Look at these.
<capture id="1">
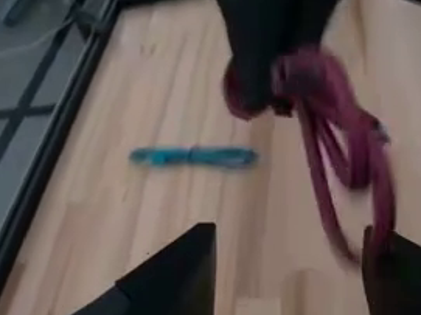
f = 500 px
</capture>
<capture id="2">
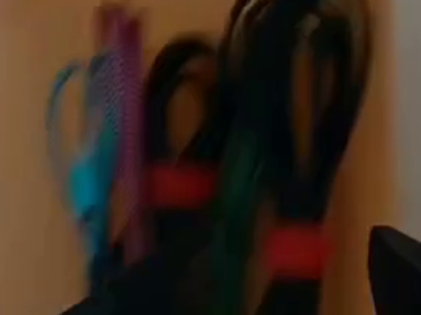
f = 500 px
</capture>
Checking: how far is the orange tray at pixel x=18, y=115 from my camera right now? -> 0.2 meters
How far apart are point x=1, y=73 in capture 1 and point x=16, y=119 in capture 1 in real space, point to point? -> 0.4 meters
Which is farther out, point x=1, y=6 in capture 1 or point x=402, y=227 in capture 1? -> point x=1, y=6 in capture 1
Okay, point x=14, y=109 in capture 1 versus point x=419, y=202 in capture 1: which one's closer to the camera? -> point x=419, y=202 in capture 1
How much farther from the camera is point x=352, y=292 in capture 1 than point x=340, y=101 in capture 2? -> 0.3 meters
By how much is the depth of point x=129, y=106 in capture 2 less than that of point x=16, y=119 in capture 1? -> 2.1 meters
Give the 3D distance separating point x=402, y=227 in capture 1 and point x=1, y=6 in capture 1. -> 3.1 meters
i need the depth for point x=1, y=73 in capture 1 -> 2.5 meters
